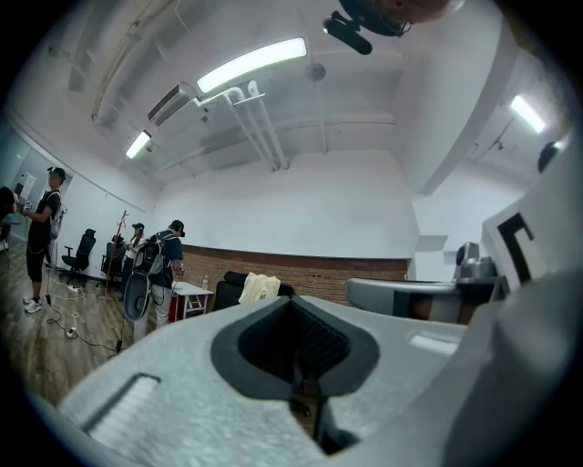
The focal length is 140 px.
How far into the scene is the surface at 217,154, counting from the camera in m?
The surface at 217,154 sits 2.23 metres from the camera.
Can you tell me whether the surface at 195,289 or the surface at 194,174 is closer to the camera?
Between the surface at 194,174 and the surface at 195,289, the nearer to the camera turns out to be the surface at 195,289.
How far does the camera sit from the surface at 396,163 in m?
The surface at 396,163 lies at roughly 1.68 metres from the camera.
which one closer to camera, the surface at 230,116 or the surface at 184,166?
Comparing the surface at 230,116 with the surface at 184,166, the nearer to the camera is the surface at 230,116.
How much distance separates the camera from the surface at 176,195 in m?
Relative to the camera, the surface at 176,195 sits at a depth of 2.79 metres.
